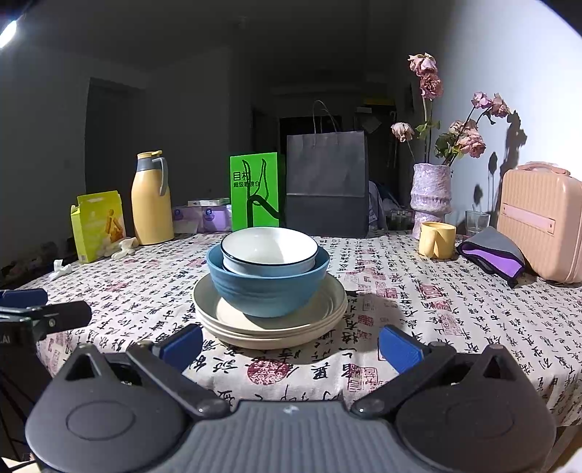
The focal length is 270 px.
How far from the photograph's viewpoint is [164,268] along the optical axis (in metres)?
0.580

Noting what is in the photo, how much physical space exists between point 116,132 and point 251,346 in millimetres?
3686

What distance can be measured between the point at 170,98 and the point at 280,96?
206.9 cm

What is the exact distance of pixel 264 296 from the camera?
10.95 inches

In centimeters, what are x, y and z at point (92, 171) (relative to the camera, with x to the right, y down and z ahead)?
(-235.2, -107.4, 241.5)

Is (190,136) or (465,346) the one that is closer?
(465,346)

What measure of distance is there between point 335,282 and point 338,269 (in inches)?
6.86

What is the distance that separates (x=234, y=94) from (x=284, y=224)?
2.837 metres

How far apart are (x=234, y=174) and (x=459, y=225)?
1.180m

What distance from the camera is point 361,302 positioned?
39.9cm

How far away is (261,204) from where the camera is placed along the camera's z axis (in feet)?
2.943

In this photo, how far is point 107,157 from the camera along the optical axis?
259.5 cm

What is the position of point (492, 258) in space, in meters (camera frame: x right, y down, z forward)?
(0.443, -0.009, 0.478)

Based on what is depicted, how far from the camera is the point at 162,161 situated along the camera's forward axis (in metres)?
0.760

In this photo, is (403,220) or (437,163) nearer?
(437,163)

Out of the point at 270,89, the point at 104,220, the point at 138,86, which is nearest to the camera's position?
the point at 104,220

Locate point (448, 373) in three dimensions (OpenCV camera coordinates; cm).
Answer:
(5.3, 3.7, 7.5)

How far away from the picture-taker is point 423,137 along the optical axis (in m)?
0.636

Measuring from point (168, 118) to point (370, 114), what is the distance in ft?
8.447

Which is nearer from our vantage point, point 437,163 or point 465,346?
point 465,346

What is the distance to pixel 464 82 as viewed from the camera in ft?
3.131

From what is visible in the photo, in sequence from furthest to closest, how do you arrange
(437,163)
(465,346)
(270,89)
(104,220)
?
(270,89) > (437,163) > (104,220) > (465,346)

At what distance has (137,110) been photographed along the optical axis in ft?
9.190
